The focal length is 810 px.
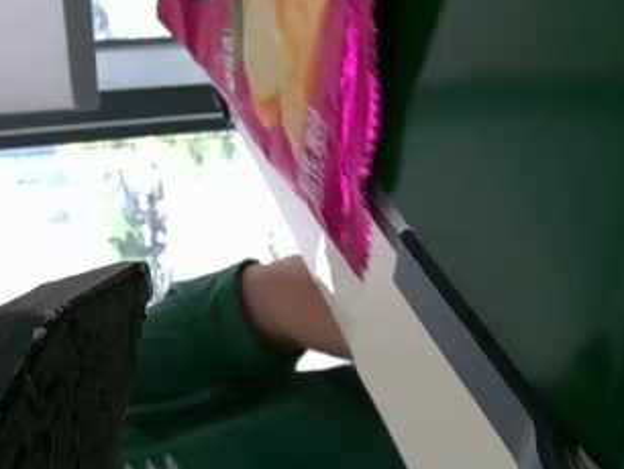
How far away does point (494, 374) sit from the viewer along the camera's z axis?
168mm

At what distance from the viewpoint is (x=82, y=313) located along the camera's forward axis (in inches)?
3.17

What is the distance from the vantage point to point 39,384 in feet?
0.23

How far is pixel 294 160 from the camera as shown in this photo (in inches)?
9.35

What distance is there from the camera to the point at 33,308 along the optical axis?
3.10 inches

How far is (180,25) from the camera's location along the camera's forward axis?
32.8 cm

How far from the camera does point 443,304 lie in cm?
18.9

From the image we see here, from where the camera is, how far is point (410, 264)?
0.20m

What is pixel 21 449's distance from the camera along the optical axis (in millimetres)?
67
